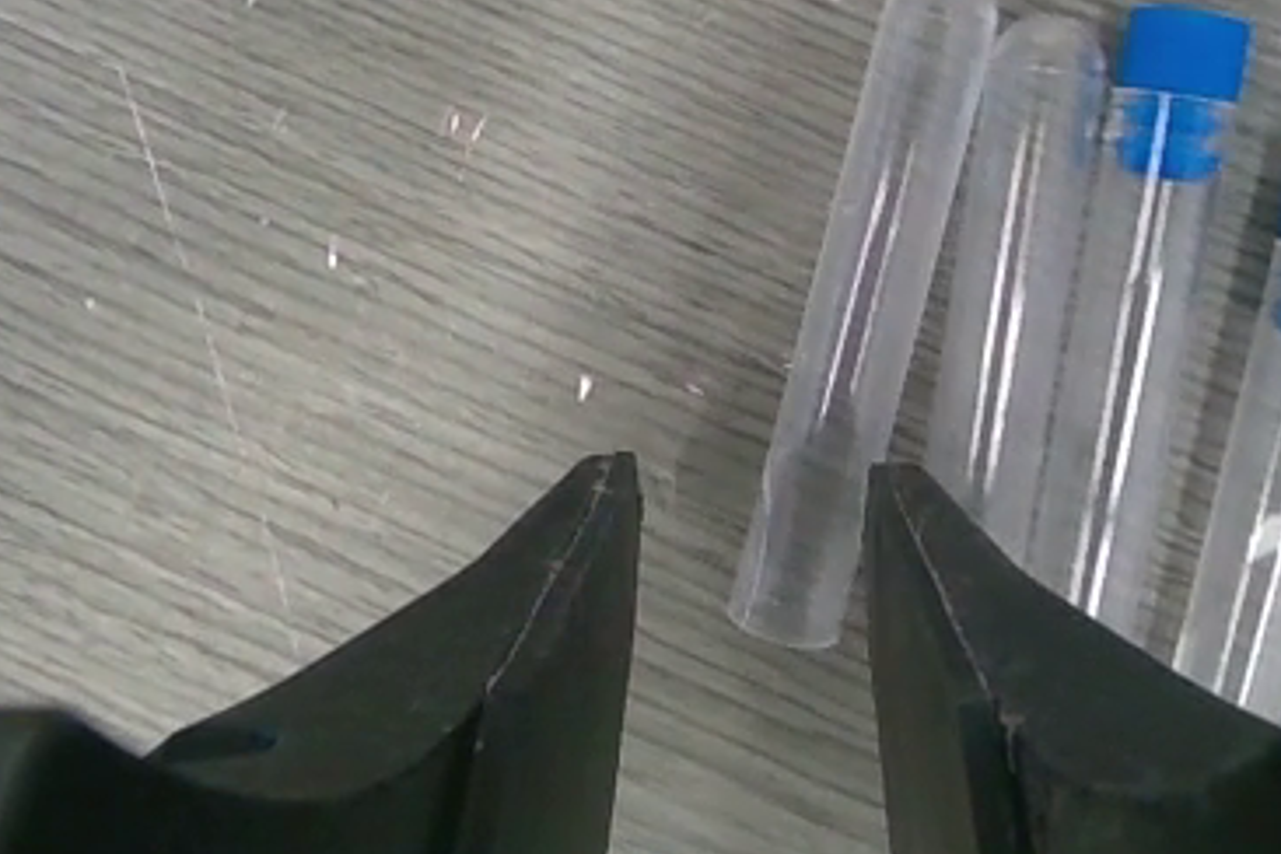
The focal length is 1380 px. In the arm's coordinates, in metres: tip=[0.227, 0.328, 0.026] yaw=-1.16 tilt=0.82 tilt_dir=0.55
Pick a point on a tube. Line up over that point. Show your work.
Tube: pixel (862, 313)
Going straight down, the gripper lands at: (766, 471)
Offset right in the picture ≈ 0.012 m
Offset up in the picture ≈ 0.019 m
Picture right, in the arm's axes = (cos(yaw), sin(yaw)) = (cos(-1.16), sin(-1.16)) = (0.399, -0.917)
Picture up, in the arm's axes = (-sin(yaw), cos(yaw)) = (0.917, 0.399)
Move = offset right × picture right + offset up × picture up = 0.012 × (0.399, -0.917) + 0.019 × (0.917, 0.399) = (0.022, -0.003) m
New position = tip + move = (0.227, 0.328) + (0.022, -0.003) = (0.249, 0.325) m
Distance to move = √(0.022² + (-0.003)²) = 0.022 m
Lined up to begin with (within 0.02 m)? 0.022 ≥ 0.02, so no
